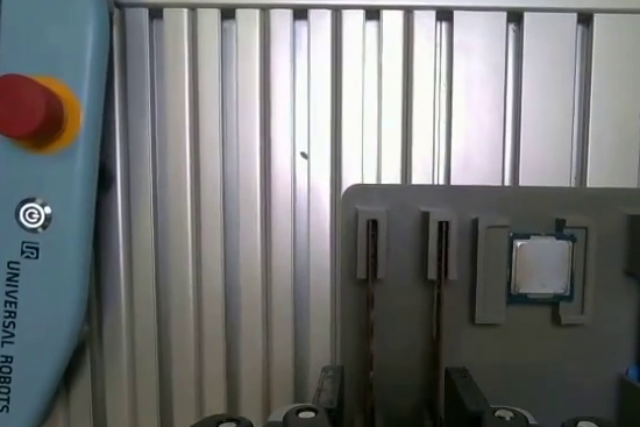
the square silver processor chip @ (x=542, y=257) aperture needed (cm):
3.3
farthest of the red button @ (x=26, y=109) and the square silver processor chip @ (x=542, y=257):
square silver processor chip
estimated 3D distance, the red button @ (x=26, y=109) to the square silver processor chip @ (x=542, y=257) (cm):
25.8
